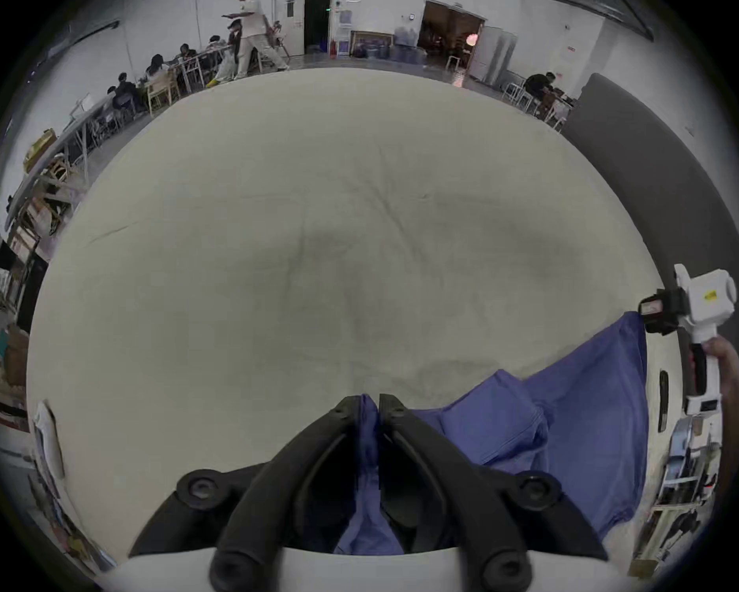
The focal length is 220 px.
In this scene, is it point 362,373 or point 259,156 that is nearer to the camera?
point 362,373

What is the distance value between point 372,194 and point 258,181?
155 mm

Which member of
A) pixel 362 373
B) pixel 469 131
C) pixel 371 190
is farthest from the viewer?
pixel 469 131

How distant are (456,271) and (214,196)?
32.0cm

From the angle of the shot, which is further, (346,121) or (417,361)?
(346,121)

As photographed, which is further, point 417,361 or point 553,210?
point 553,210

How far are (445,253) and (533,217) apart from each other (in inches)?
8.96

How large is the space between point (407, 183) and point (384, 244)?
0.115 meters

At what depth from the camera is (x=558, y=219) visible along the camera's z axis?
0.331 meters

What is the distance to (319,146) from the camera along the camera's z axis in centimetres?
30.0

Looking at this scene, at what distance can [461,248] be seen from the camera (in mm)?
249

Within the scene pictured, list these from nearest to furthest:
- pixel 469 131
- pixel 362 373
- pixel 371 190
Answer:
pixel 362 373
pixel 371 190
pixel 469 131

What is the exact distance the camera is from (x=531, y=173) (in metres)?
0.389

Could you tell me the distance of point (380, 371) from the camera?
19.3 centimetres

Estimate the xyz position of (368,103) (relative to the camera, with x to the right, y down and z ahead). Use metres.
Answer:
(-0.001, -0.461, 0.411)

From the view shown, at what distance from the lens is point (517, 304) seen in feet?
0.762

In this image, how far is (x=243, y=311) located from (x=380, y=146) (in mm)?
320

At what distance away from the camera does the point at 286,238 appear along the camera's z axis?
0.733ft

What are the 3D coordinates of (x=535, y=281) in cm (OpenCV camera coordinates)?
(22.3, -2.1, 25.1)

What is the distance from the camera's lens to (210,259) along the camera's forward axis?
205 millimetres

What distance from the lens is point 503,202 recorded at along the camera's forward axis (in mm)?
307

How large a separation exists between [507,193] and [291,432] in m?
0.462

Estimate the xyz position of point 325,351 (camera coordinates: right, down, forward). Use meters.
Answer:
(-0.039, 0.049, 0.195)
